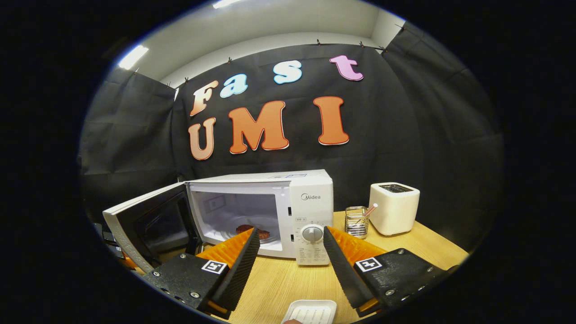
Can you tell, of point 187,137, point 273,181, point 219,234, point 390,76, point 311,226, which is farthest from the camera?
point 187,137

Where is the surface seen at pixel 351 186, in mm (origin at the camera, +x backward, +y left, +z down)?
(-651, -306, 119)

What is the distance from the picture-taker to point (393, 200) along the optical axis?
304 millimetres

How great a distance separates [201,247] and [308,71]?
107.8cm

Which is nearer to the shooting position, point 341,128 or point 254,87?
point 341,128

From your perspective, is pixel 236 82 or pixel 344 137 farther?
pixel 236 82

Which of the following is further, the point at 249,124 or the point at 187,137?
the point at 187,137

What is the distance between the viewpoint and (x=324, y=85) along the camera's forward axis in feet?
2.171

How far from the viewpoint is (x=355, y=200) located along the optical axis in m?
0.646

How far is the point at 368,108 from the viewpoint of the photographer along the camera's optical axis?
0.617m

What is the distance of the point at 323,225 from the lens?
24.0cm

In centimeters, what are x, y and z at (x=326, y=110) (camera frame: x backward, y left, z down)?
(-66.5, -19.4, -32.2)

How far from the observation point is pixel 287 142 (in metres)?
0.707

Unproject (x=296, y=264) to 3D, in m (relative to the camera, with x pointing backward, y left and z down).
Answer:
(-0.283, -0.019, 0.284)

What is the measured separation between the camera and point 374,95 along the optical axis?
60.5cm

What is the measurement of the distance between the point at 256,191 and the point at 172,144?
1045mm

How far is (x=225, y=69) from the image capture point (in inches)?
31.33

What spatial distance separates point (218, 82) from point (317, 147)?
2.939 ft

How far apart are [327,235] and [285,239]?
0.205 meters

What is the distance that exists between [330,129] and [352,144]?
13.3 cm

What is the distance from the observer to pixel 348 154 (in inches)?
25.65

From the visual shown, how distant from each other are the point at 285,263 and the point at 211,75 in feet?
4.569

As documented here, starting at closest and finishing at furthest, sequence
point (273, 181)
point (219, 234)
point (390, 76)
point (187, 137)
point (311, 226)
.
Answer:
1. point (311, 226)
2. point (273, 181)
3. point (219, 234)
4. point (390, 76)
5. point (187, 137)
